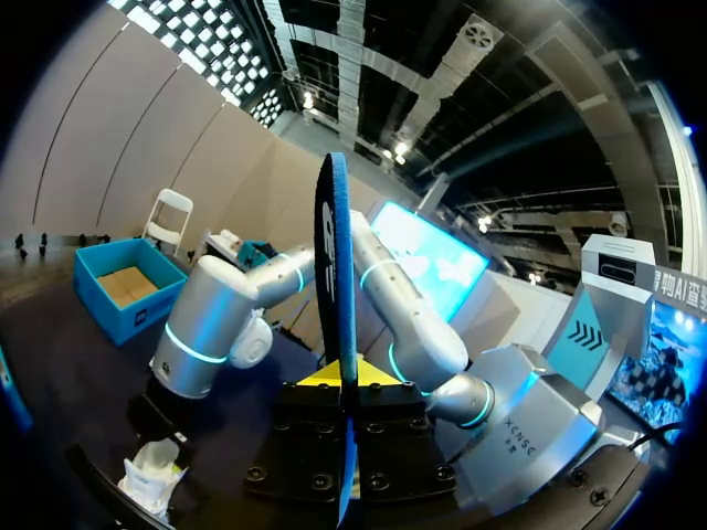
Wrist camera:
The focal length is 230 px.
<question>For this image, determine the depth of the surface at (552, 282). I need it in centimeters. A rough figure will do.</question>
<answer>About 559 centimeters.</answer>
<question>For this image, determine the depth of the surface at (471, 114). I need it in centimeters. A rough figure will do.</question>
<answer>About 330 centimeters.</answer>
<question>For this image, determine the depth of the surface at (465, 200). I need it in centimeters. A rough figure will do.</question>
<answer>About 611 centimeters.</answer>
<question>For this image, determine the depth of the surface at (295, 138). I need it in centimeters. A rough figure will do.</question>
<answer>About 681 centimeters.</answer>
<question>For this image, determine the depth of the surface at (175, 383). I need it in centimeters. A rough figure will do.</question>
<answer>About 21 centimeters.</answer>
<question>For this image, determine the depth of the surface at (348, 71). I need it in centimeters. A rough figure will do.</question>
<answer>About 362 centimeters.</answer>
